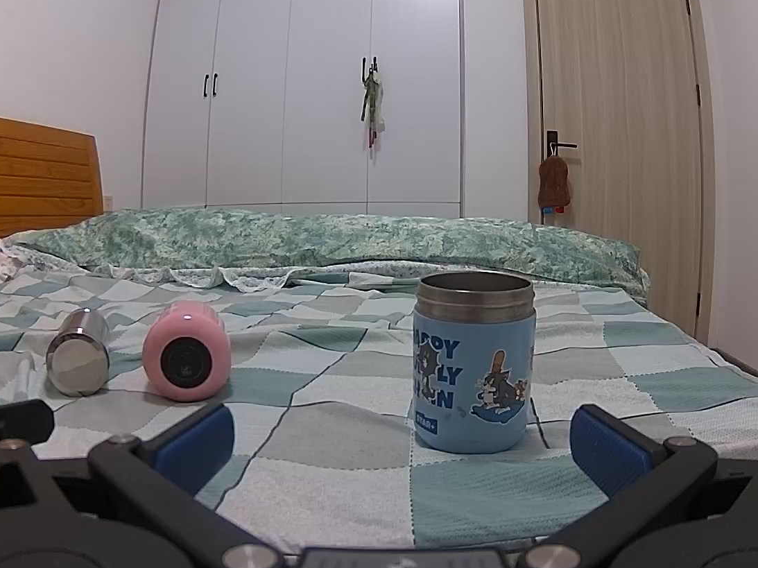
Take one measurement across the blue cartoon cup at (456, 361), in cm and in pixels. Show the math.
True size ≈ 7.7 cm
Opposite edges: (412, 360), (532, 365)
Size in the image = √((532 - 412)² + (365 - 360)²) = 120 px
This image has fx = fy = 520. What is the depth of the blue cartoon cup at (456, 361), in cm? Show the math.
Distance = focal length × true size / size in the image = 520 × 7.7 / 120 = 33.4 cm
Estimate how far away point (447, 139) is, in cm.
228.3
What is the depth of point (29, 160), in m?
1.61
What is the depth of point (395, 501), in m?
0.25
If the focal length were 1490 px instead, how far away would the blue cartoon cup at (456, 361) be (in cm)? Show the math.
Distance = focal length × true size / size in the image = 1490 × 7.7 / 120 = 95.6 cm
